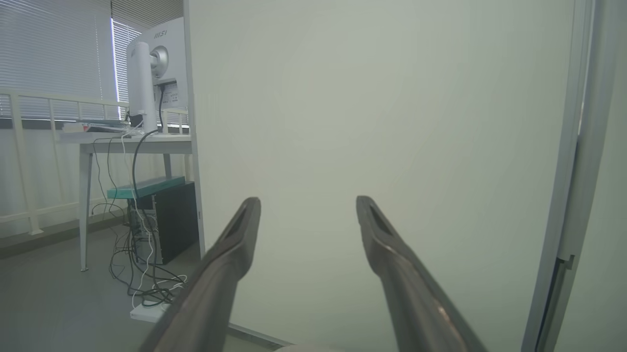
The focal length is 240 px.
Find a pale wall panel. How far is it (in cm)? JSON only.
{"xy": [392, 122], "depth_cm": 58.2}
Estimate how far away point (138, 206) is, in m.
1.46
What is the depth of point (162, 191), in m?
1.51
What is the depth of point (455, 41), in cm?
50.8
